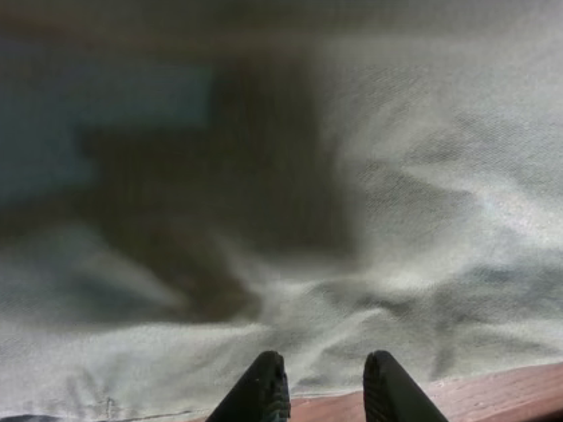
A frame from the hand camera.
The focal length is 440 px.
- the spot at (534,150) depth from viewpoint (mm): 87
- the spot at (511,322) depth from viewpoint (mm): 118
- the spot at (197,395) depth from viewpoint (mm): 120
